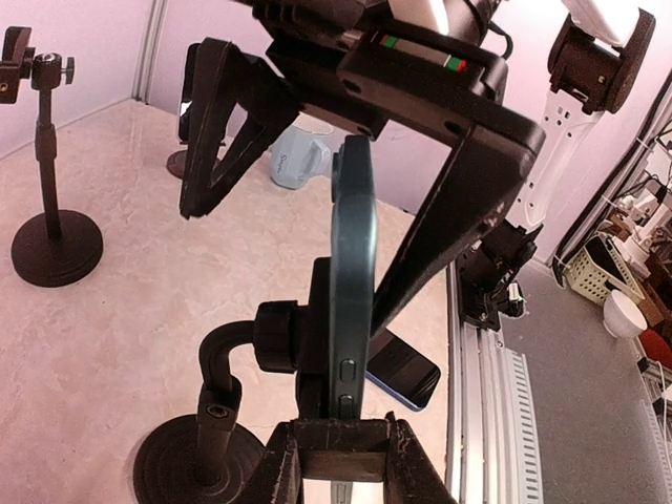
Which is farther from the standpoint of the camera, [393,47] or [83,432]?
[83,432]

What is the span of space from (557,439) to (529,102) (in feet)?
1.866

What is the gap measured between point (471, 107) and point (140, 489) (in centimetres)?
29.8

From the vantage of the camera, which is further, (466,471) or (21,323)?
(466,471)

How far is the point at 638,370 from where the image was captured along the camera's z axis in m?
0.578

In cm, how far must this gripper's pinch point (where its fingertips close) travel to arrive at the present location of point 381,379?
28.9

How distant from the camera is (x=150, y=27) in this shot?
2.023 ft

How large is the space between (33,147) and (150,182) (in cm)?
23.0

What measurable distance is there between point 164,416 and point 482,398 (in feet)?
1.140

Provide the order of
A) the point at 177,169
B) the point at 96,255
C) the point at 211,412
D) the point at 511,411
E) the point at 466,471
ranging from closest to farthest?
1. the point at 211,412
2. the point at 466,471
3. the point at 96,255
4. the point at 511,411
5. the point at 177,169

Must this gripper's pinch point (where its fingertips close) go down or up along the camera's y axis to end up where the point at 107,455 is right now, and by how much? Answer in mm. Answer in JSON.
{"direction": "down", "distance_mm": 105}

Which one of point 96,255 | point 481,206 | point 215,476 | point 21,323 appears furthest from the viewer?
point 96,255

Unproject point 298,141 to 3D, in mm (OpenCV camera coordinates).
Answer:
(-57, -165, 530)

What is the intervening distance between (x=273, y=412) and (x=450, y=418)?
0.193 metres

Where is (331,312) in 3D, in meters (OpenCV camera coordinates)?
(-0.001, 0.012, 0.074)

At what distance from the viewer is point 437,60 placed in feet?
0.333

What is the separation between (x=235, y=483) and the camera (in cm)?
23.4

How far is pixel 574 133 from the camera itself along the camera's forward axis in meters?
0.351

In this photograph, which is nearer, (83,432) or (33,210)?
(83,432)

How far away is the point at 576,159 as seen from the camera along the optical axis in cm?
62.3

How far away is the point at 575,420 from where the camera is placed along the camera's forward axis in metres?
0.414

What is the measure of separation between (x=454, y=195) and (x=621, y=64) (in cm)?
35.0

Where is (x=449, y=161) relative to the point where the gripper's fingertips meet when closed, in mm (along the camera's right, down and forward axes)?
(31, -77, 7)

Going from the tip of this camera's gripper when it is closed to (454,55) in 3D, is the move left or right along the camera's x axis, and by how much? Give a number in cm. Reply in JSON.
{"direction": "right", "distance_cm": 3.5}

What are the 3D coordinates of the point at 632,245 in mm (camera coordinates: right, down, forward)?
(1066, -27, 1044)

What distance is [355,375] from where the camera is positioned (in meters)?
0.081

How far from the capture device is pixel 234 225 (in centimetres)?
47.9
